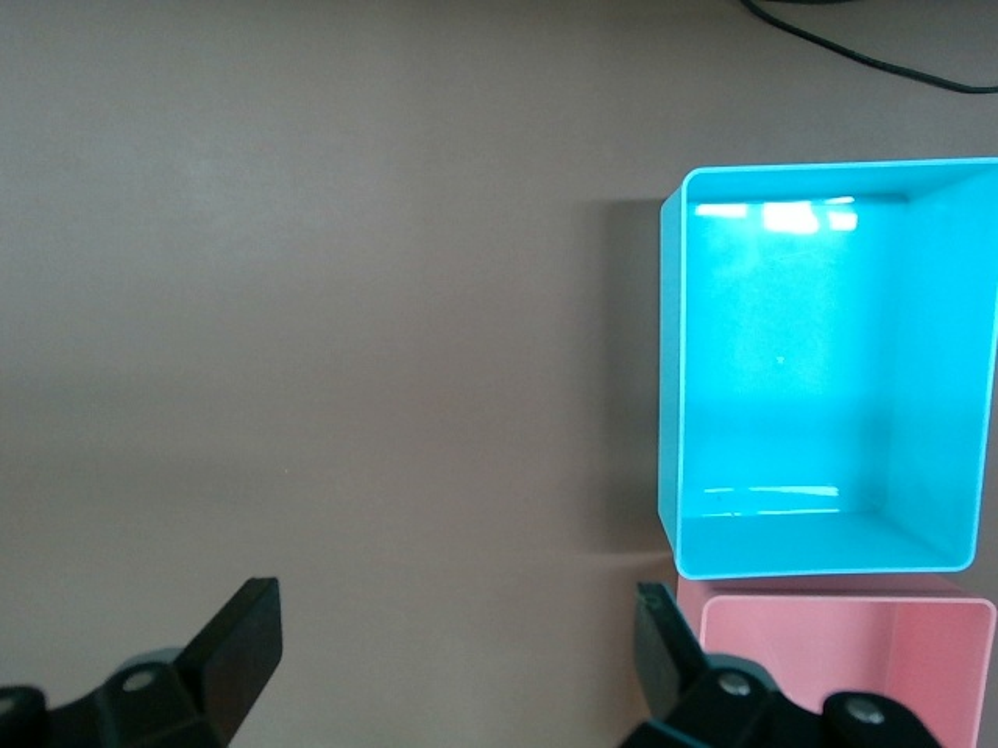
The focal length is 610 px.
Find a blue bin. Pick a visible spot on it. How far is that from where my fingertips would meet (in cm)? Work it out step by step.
Where the fingertips would meet: at (462, 596), depth ≈ 16.4 cm
Blue bin: at (830, 289), depth ≈ 54.0 cm
Ahead = object depth − fingertip depth = 54.0 − 16.4 = 37.6 cm
Right of the fingertips ≈ 30.6 cm
Down from the fingertips ≈ -13.9 cm
Distance = √(ahead² + right² + down²) = √(37.6² + 30.6² + (-13.9)²) = 50.4 cm
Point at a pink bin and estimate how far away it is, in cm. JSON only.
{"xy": [902, 638], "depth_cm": 58.5}
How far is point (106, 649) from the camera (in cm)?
60.5
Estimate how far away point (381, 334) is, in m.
0.549
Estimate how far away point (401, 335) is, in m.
0.549
